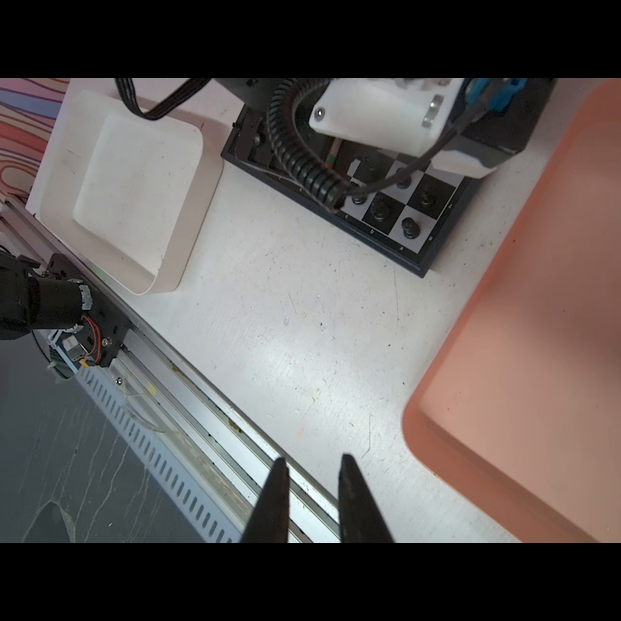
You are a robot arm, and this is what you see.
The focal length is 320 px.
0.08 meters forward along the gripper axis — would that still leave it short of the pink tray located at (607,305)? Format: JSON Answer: {"value": true}
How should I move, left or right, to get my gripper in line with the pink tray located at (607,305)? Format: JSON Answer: {"value": "right"}
